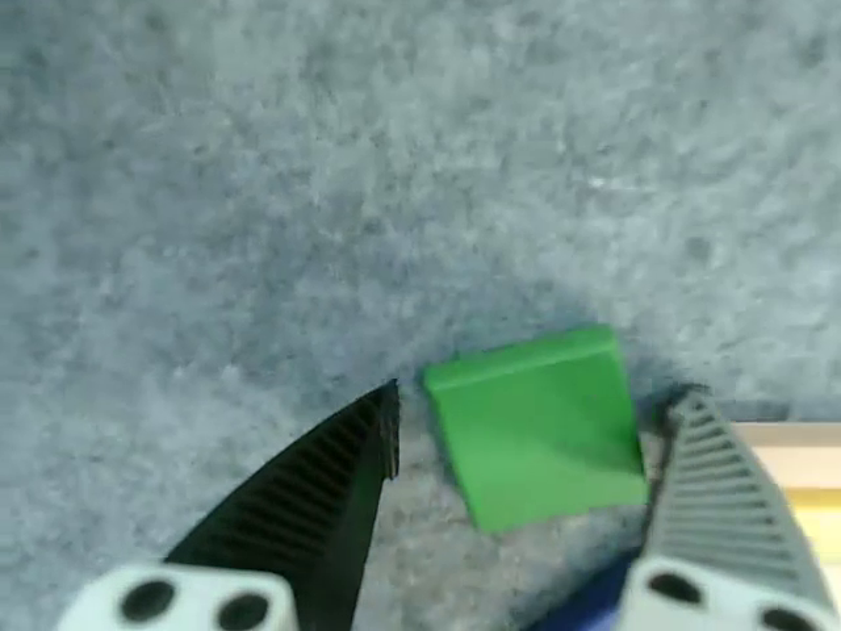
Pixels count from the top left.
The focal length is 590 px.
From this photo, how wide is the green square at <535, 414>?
My estimate is 33 mm.
